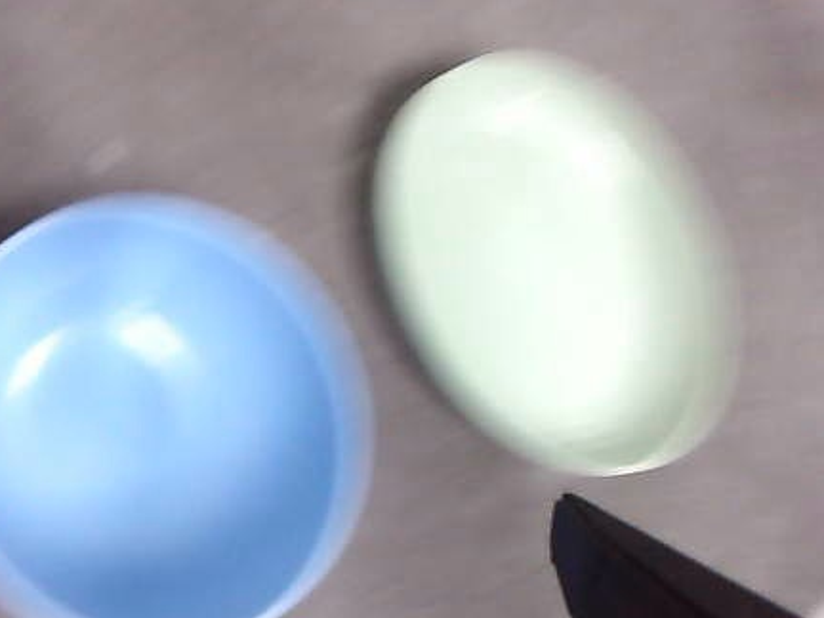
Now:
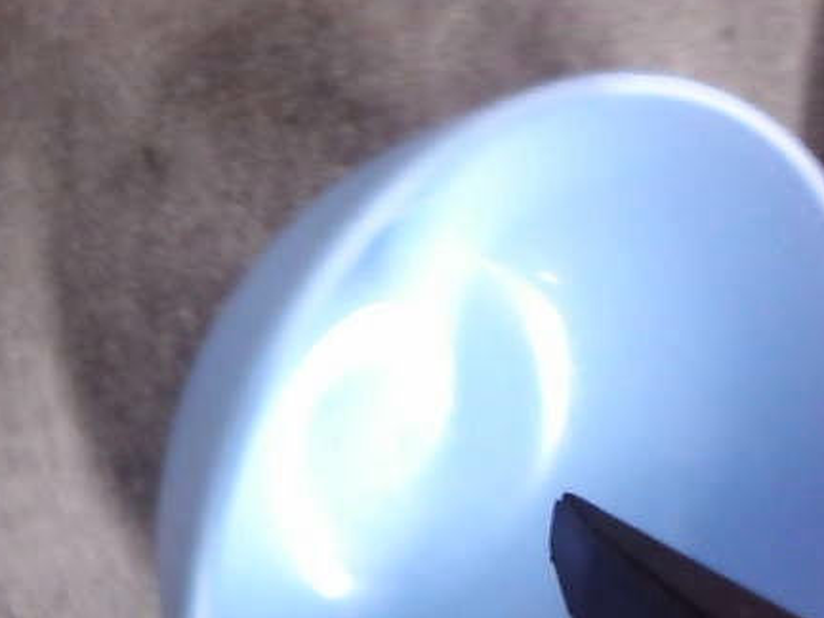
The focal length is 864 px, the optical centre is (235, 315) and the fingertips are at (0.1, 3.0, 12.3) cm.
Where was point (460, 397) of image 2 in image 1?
[133, 386]
